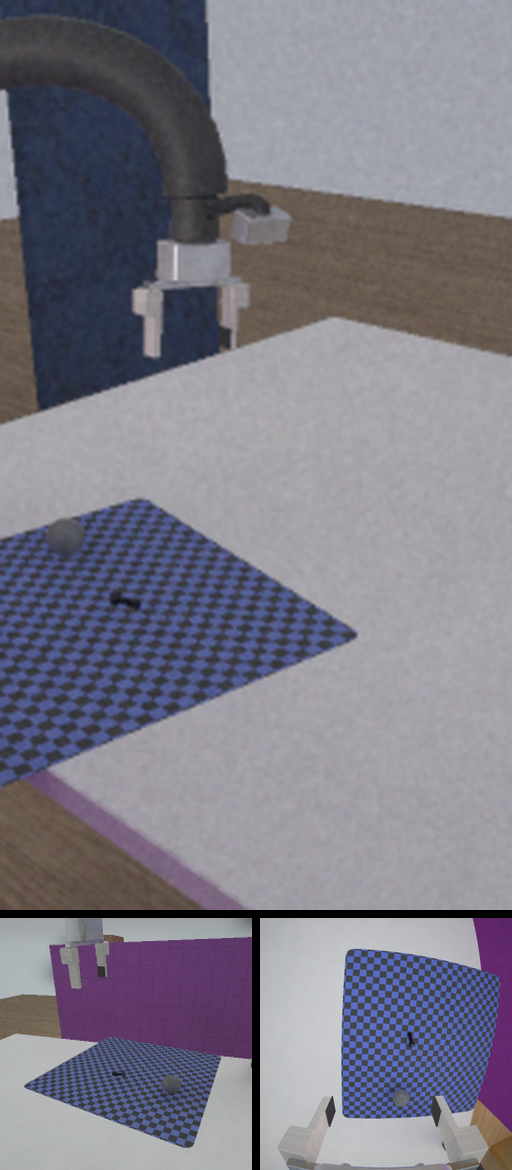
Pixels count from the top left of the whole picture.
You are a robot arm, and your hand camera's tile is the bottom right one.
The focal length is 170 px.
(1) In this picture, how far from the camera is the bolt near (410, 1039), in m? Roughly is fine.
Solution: ~0.36 metres
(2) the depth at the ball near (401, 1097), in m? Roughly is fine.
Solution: ~0.37 metres
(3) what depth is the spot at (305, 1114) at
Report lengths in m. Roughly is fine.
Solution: ~0.39 metres
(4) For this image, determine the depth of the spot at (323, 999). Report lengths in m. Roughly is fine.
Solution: ~0.32 metres
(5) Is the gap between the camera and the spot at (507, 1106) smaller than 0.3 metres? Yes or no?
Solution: No
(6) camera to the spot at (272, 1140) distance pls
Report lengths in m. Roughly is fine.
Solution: ~0.40 metres
